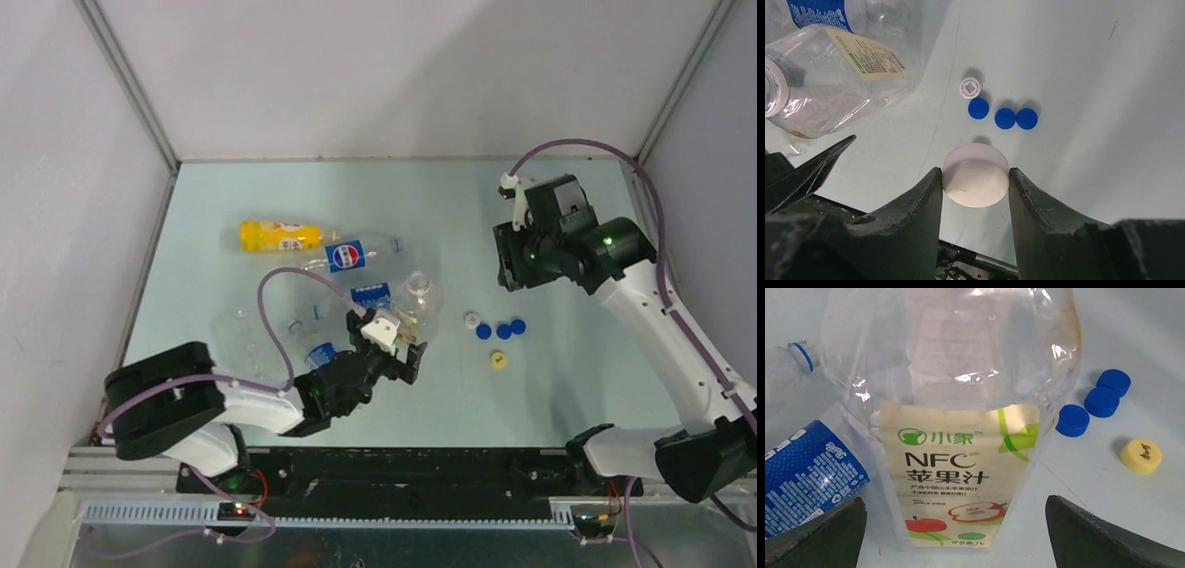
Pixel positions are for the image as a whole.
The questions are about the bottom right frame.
What's the fingertip-to-target distance if the target is the yellow cap seen at (1140, 455)? Use centimeters.
=> 19.8
